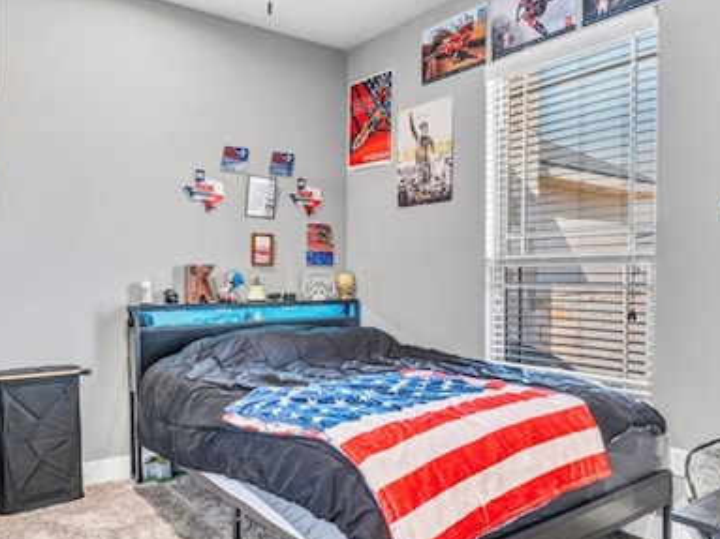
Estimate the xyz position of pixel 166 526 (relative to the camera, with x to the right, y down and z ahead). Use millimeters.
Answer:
(-958, 1272, 2742)

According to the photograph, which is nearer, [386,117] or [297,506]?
[297,506]

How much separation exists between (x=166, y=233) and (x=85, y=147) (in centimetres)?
69

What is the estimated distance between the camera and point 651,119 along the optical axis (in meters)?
2.88

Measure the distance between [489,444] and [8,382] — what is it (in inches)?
95.5

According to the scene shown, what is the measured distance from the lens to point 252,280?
4.00 m

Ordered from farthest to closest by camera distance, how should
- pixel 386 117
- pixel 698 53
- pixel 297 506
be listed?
pixel 386 117
pixel 698 53
pixel 297 506

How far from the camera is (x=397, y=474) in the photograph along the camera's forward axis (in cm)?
166

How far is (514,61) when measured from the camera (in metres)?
3.43

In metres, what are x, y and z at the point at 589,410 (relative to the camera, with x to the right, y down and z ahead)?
(0.89, 0.56, 2.30)

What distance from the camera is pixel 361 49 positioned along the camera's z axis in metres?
4.47

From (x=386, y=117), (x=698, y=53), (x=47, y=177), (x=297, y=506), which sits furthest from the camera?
(x=386, y=117)

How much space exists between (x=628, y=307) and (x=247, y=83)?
281 cm

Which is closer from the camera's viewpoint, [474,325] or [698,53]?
[698,53]

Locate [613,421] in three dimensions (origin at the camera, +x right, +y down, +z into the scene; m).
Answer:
(1.00, 0.61, 2.34)

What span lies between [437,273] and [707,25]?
1916 millimetres

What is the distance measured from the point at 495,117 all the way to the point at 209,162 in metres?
1.85

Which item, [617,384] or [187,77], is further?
[187,77]

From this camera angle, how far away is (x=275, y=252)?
415 centimetres

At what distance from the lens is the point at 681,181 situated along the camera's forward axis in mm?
2741

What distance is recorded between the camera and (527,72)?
134 inches

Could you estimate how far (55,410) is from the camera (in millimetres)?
2992

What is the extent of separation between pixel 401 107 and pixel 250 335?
1.95m
